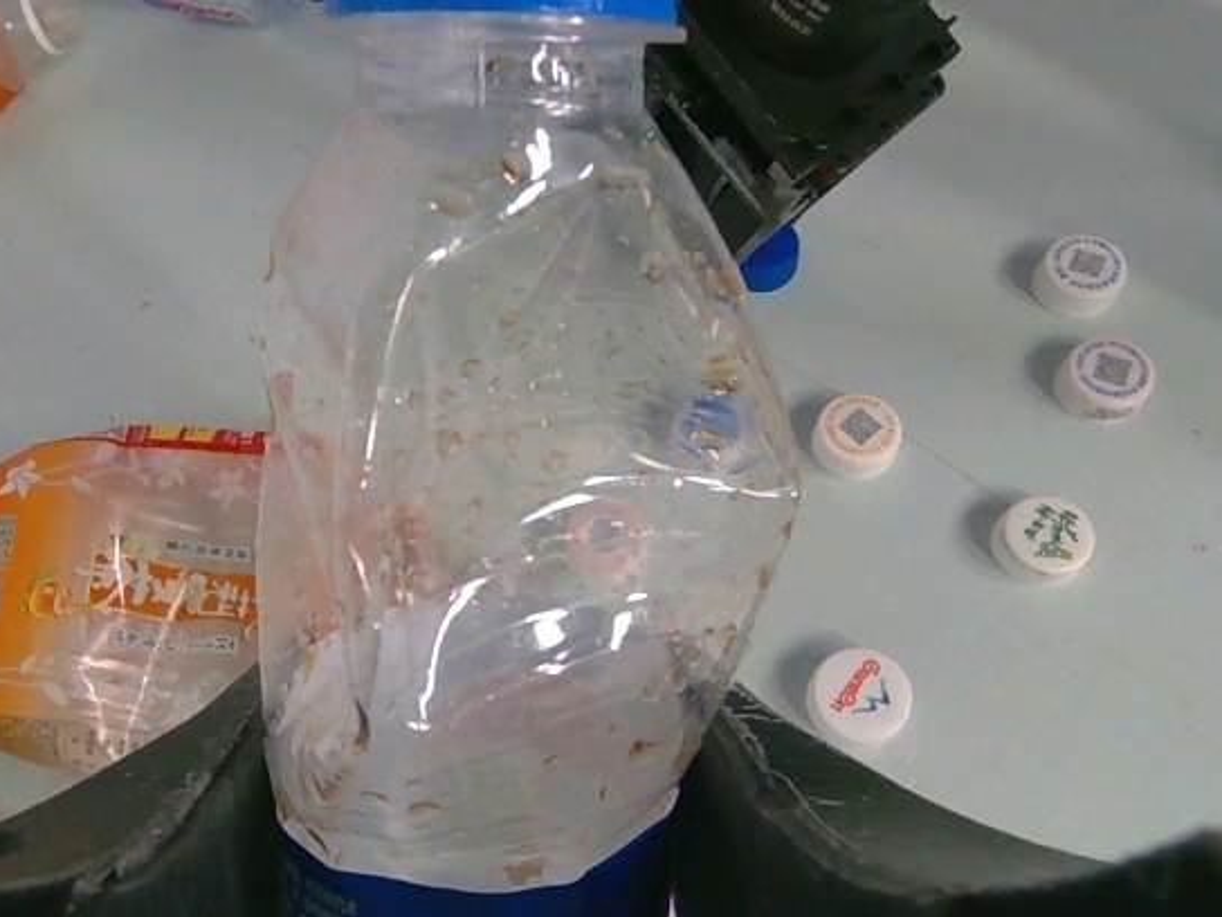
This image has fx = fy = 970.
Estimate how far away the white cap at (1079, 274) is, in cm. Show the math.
Real size ≈ 3.0 cm
Endpoints: (1079, 237), (1079, 315)
Size in pixels = 315 − 237 = 78 px
Depth = focal length × real size ÷ size in pixels = 970 × 3.0 ÷ 78 = 37.3 cm
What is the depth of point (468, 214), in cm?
8.3
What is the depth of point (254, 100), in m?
0.464
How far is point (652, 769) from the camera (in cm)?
9.4
